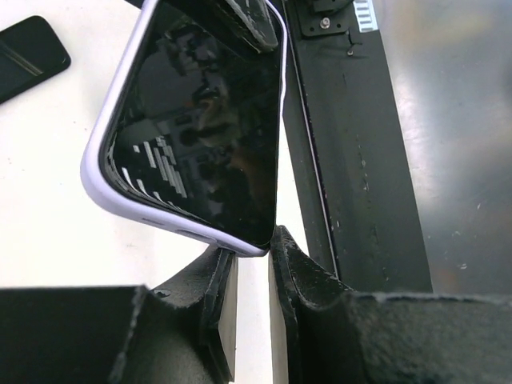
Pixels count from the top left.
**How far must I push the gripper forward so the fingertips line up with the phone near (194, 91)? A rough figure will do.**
27 mm.

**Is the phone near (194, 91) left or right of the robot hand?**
Left.

